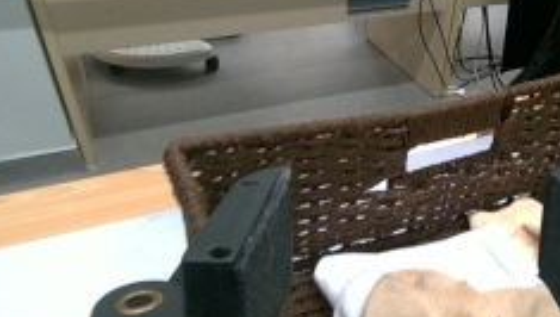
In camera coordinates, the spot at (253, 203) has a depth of 3.5 inches.
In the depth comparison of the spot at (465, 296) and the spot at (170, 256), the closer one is the spot at (465, 296).
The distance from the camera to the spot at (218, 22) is 59.8 inches.
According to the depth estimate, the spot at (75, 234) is 16.2 inches from the camera.
